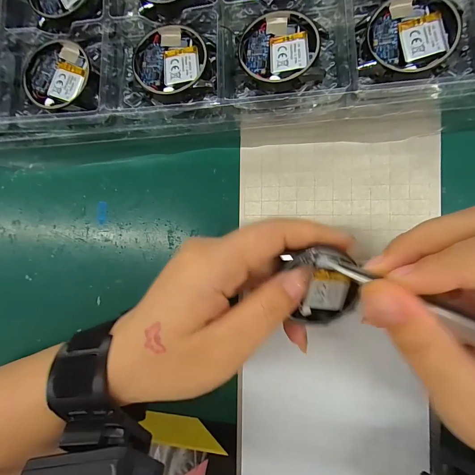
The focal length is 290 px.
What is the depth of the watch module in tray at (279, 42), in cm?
16.8
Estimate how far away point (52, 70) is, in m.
0.18
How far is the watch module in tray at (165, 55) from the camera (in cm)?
17.6
